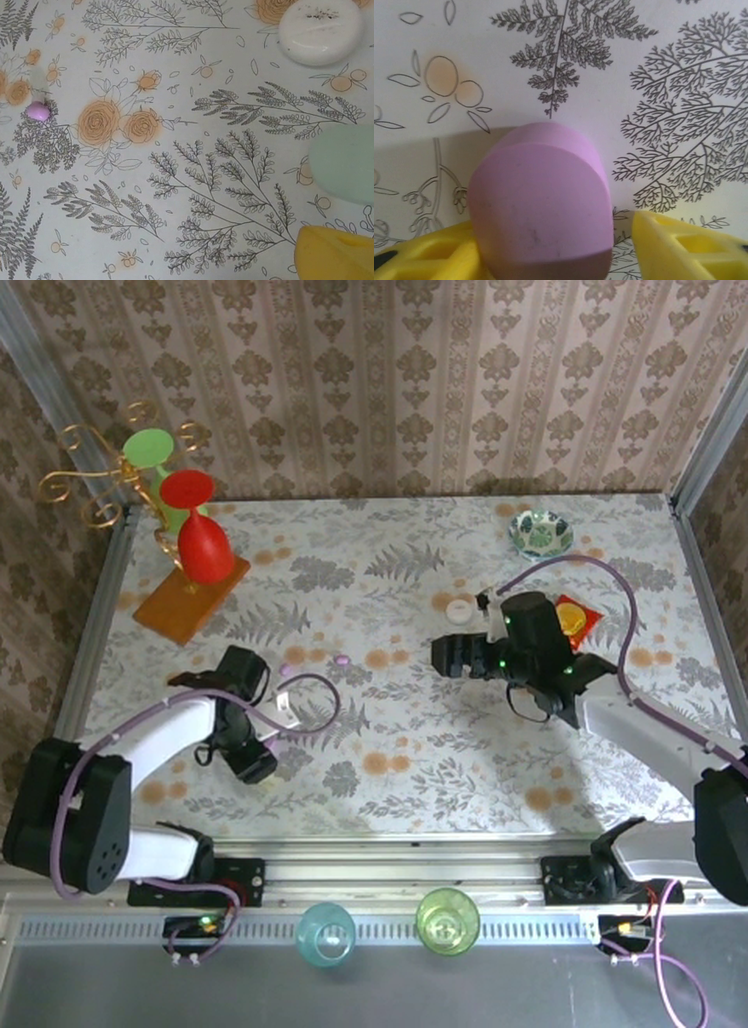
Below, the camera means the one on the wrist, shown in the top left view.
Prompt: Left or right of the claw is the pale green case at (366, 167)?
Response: right

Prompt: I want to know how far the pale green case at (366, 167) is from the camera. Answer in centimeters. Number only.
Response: 18.2

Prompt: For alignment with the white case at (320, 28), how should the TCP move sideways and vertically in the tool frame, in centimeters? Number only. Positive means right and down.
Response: (11.2, -3.6)

